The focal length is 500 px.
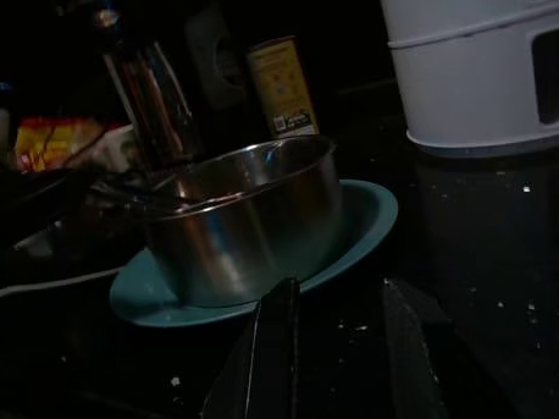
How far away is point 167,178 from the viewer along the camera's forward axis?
0.386 metres

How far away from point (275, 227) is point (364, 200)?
0.099m

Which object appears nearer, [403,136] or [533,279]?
[533,279]

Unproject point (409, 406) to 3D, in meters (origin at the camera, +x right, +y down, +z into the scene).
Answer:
(0.021, 0.032, 0.078)

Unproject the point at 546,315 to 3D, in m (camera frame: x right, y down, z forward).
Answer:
(0.116, 0.046, 0.208)

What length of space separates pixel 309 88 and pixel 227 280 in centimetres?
45.7

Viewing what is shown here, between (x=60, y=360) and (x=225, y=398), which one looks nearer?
(x=225, y=398)

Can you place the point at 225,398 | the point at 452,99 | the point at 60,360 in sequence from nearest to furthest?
the point at 225,398 < the point at 60,360 < the point at 452,99

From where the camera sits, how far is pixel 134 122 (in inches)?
25.81

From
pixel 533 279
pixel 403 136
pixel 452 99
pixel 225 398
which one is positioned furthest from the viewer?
pixel 403 136

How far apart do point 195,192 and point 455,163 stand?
0.741ft

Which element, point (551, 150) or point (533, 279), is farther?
point (551, 150)

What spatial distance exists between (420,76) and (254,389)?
0.431 metres

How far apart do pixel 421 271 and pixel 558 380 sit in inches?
4.21

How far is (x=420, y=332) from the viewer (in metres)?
0.083

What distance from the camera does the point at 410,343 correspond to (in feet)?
0.277

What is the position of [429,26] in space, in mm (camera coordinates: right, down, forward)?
(129, -157, 422)

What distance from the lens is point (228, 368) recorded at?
0.270 feet

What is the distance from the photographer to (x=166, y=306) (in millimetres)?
326

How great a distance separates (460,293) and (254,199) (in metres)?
0.123

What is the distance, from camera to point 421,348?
0.081 m

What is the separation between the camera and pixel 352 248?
1.038 feet

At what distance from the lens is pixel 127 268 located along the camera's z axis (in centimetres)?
38.9
